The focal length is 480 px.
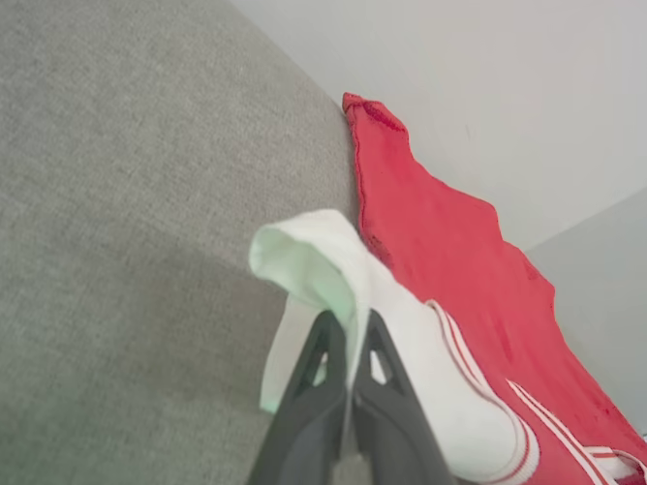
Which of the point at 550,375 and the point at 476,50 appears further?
the point at 476,50

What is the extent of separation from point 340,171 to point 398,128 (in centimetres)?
11.6

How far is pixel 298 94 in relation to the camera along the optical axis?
327 millimetres

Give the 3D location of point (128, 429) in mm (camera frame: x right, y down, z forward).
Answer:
(-57, 55, 143)

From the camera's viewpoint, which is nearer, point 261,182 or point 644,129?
point 261,182

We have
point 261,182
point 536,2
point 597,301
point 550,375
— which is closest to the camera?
point 261,182

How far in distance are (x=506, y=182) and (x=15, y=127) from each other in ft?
2.07

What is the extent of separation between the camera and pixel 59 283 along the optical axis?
15.0 centimetres

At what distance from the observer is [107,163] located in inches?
7.23

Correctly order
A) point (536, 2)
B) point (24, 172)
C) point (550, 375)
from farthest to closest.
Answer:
point (536, 2), point (550, 375), point (24, 172)

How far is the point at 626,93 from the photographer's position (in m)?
0.57

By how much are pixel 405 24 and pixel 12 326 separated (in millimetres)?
501

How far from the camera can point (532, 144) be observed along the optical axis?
62.9 cm

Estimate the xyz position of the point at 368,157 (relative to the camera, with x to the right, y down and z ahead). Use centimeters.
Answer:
(3.2, -5.9, 32.9)

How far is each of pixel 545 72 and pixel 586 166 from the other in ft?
0.57

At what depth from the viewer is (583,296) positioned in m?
0.87

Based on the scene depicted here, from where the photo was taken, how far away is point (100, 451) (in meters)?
0.14

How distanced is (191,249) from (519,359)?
0.25 m

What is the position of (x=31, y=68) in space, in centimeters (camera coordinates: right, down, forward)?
(-11.0, -6.6, 18.3)

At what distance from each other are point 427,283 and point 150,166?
16.9 cm

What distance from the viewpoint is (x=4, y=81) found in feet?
0.56

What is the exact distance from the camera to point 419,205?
1.146ft

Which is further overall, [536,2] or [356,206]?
[536,2]
